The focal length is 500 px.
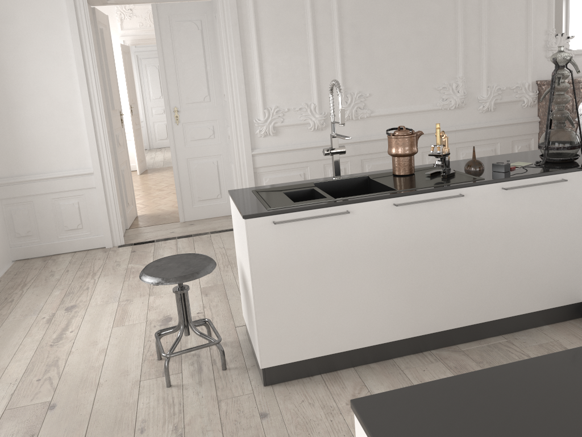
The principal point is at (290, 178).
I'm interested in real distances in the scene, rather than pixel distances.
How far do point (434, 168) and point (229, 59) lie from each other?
2.73 meters

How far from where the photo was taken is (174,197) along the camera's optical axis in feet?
23.5

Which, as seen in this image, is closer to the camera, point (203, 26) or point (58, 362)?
point (58, 362)

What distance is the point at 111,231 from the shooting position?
16.6ft

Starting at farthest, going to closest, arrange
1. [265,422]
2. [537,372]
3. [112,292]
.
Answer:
[112,292]
[265,422]
[537,372]

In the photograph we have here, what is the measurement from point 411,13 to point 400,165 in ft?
10.2

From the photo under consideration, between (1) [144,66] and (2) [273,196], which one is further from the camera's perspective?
(1) [144,66]

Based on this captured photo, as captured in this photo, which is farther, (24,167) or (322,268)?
(24,167)

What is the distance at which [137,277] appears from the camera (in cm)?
416

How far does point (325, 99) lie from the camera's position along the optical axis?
5.36 metres

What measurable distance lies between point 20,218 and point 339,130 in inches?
130

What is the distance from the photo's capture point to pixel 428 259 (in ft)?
8.51

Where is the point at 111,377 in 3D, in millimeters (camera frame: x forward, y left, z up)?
(2703, 968, -1071)

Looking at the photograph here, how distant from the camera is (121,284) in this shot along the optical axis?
404cm

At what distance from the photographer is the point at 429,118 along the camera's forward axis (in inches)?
223

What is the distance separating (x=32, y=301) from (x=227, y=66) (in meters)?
2.75

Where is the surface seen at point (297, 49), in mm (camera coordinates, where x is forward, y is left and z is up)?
(5200, -68, 1328)

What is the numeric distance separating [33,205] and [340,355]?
11.9 feet

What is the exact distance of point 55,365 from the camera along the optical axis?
2.88 m

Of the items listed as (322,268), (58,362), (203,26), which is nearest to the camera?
(322,268)

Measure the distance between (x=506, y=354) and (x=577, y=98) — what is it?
3.98m

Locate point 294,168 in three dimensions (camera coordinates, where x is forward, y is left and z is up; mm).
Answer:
(5386, -34, 108)

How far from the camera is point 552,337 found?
8.91 ft
